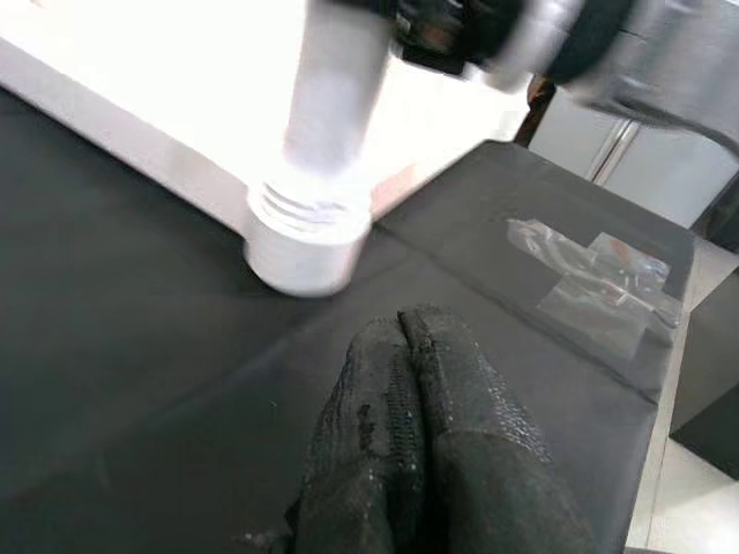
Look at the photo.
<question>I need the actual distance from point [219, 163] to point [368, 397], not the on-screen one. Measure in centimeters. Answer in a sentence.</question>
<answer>Point [368, 397] lies at a distance from point [219, 163] of about 19.2 centimetres.</answer>
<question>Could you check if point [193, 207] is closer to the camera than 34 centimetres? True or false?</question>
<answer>true</answer>
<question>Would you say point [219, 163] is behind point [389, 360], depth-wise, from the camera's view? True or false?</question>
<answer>true</answer>
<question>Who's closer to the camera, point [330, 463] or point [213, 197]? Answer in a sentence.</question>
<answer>Checking point [330, 463] against point [213, 197], the one with less depth is point [330, 463].</answer>
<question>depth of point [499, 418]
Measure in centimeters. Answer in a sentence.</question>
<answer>The camera sees point [499, 418] at a depth of 6.2 centimetres.</answer>
